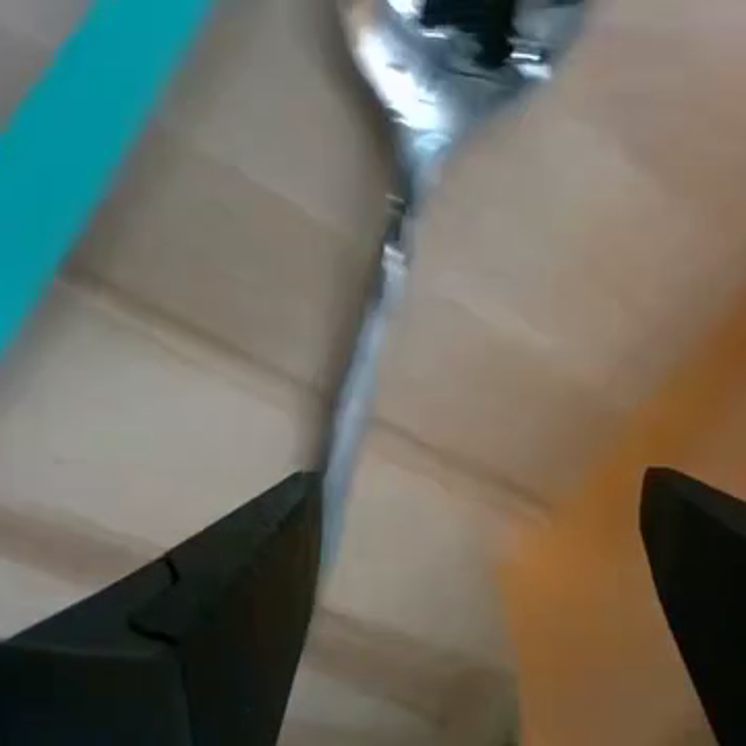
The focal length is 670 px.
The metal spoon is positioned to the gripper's left.
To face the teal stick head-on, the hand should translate 7.9 centimeters left and 4.4 centimeters up.
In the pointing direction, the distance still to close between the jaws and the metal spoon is 4.4 centimeters.
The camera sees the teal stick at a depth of 11.5 centimeters.
